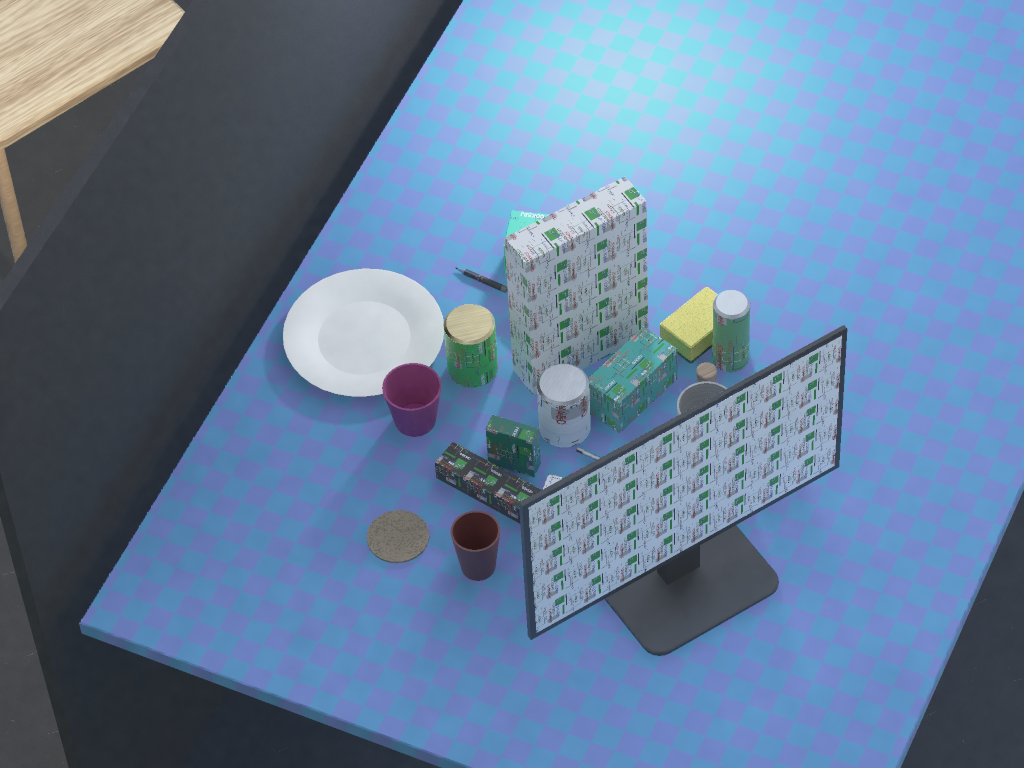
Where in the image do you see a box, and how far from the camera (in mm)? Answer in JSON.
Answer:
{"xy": [578, 282], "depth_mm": 4987}

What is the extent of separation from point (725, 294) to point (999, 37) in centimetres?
76.3

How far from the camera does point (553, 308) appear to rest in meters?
4.998

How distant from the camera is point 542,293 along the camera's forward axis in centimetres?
495.6

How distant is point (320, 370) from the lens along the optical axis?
5.155 meters

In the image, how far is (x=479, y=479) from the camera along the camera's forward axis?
196.54 inches

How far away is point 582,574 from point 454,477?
0.350 m

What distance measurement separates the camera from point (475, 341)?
5052 millimetres

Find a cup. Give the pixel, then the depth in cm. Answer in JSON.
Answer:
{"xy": [476, 543], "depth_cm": 494.6}

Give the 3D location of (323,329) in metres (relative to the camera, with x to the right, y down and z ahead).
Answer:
(-0.278, -0.080, 5.209)

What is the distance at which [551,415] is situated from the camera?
5.007 m

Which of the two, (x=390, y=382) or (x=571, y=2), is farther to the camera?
(x=571, y=2)

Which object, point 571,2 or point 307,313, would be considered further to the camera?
point 571,2

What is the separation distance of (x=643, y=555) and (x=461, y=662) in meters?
0.297

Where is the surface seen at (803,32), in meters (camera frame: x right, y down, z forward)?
(0.456, -0.550, 5.530)

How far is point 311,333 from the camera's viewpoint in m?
5.201

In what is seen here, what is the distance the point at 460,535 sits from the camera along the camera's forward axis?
4917 millimetres

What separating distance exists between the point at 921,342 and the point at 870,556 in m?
0.386

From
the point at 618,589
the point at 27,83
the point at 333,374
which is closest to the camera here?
the point at 618,589
